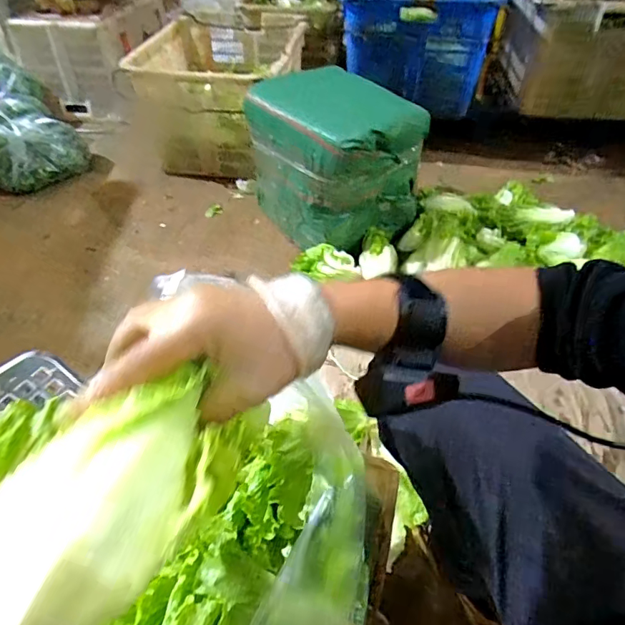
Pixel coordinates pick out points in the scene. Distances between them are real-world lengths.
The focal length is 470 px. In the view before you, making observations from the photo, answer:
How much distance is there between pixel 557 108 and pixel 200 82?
1.373m

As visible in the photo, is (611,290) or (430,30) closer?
(611,290)

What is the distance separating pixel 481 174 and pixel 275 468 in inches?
62.97

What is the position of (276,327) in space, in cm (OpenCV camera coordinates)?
(-2.0, 0.8, 26.6)

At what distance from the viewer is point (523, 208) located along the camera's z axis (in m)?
1.252

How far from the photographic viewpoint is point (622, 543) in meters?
0.383

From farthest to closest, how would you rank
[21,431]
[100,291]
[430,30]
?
[430,30] > [100,291] > [21,431]

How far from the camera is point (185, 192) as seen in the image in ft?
4.986

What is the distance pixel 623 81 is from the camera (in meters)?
1.708

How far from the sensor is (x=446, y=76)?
165.1cm

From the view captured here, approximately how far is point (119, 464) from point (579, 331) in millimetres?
303

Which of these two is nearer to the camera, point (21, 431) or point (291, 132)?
point (21, 431)

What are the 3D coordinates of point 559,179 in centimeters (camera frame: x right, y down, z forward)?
(86.5, -46.8, 164.0)

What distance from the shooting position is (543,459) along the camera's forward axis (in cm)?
42.0

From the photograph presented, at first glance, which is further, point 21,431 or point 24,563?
point 21,431

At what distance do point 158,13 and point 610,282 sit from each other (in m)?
2.258

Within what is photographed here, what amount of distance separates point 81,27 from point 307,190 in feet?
3.943

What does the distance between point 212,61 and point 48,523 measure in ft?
6.735

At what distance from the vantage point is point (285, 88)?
45.99 inches

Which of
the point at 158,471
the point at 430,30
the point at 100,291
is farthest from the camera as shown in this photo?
the point at 430,30

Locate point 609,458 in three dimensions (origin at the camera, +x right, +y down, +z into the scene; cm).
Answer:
(55.5, 27.0, 89.5)

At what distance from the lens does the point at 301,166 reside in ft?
3.592

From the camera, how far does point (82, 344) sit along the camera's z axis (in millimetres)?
1075
